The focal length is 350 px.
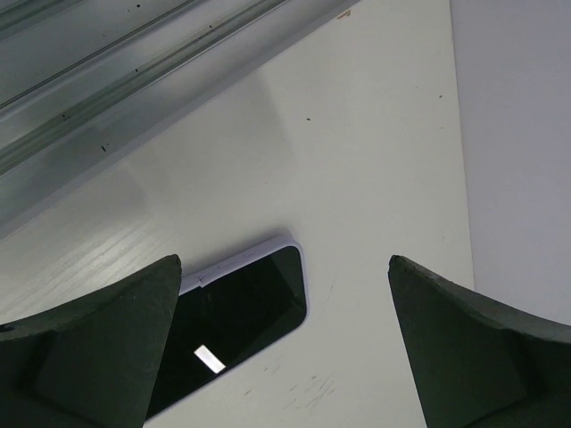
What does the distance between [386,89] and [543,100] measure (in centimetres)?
10.9

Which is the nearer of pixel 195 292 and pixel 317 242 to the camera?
pixel 195 292

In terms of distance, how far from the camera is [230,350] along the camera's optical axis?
22.0cm

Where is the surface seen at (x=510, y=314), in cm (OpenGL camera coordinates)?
(5.4, -2.3, -8.4)

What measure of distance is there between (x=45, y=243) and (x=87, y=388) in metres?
0.097

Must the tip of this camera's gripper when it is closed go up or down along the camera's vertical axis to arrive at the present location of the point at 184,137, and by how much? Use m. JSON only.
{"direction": "up", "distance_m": 0.057}

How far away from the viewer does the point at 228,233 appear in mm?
204

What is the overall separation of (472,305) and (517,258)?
1.067 ft

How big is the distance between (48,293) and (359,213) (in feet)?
0.653

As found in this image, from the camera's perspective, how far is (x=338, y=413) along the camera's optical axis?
0.354 m

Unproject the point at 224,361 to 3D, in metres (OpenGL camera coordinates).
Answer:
(-0.040, -0.089, -0.220)

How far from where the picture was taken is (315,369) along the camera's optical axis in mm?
302

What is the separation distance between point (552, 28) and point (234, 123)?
0.200 meters

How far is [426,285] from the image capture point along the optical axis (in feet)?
0.355

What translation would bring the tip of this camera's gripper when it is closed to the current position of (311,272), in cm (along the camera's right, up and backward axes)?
(1.9, -2.1, -10.7)

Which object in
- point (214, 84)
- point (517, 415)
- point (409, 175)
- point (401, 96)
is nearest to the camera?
point (517, 415)

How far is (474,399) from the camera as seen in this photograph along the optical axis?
8.0 cm

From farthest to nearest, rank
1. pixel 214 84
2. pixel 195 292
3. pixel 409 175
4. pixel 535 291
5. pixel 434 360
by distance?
pixel 535 291, pixel 409 175, pixel 195 292, pixel 214 84, pixel 434 360

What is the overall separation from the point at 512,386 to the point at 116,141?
0.539ft

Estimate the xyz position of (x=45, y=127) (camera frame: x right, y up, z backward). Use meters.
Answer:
(-0.099, 0.038, -0.142)

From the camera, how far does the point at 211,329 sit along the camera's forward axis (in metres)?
0.207

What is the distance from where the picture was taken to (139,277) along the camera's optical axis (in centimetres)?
11.1

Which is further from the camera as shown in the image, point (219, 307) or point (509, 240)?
point (509, 240)

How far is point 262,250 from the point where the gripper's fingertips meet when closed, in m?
0.066

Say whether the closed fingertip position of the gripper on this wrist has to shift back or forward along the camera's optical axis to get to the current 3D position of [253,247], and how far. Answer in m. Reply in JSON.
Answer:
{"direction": "forward", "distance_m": 0.067}

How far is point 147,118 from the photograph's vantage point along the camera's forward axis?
6.33 inches

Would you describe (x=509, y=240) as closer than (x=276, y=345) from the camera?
No
